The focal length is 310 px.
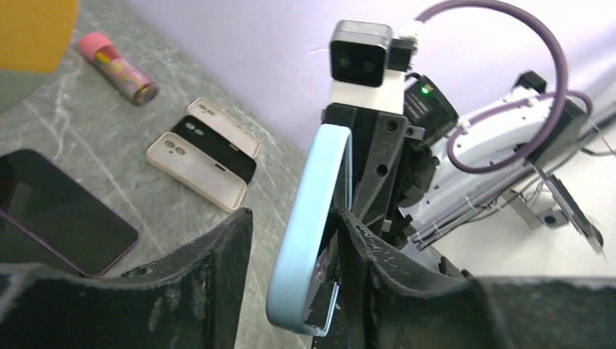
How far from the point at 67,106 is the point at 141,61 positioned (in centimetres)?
21.4

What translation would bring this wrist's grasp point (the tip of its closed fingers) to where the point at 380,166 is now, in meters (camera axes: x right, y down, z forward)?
(0.057, -0.025, 0.069)

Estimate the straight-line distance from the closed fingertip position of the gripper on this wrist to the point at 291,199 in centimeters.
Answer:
46.5

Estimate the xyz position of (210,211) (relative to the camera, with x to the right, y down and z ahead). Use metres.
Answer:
(-0.139, 0.050, 0.449)

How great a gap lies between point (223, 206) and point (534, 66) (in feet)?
2.305

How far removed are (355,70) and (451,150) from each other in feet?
0.677

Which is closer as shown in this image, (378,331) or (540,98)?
(378,331)

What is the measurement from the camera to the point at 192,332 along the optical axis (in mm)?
73

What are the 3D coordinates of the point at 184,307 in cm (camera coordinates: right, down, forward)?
(-2.6, 2.8, 6.7)

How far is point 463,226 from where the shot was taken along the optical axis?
1068 mm

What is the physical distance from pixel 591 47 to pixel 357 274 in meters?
0.885

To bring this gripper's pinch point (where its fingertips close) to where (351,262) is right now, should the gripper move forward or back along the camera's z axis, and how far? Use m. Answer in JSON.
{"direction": "back", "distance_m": 0.050}

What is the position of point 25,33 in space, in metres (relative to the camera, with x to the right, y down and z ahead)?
(-0.230, -0.117, 0.254)

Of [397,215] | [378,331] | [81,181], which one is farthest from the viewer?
[397,215]

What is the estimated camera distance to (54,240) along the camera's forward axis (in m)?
0.285

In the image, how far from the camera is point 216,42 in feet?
2.410

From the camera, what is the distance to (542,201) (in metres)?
0.788

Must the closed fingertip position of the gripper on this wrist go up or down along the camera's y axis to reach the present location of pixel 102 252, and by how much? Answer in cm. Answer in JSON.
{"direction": "down", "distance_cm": 5.8}

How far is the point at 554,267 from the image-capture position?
44.08 inches

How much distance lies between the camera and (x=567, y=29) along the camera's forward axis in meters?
0.652

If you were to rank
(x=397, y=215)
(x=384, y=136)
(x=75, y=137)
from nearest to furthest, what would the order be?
(x=384, y=136), (x=75, y=137), (x=397, y=215)

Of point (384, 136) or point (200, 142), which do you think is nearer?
point (384, 136)

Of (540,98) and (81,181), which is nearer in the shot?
(81,181)

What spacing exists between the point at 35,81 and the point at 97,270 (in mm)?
186

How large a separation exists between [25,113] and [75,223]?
0.158 meters

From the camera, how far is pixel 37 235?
0.913 feet

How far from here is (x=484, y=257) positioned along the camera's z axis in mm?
1126
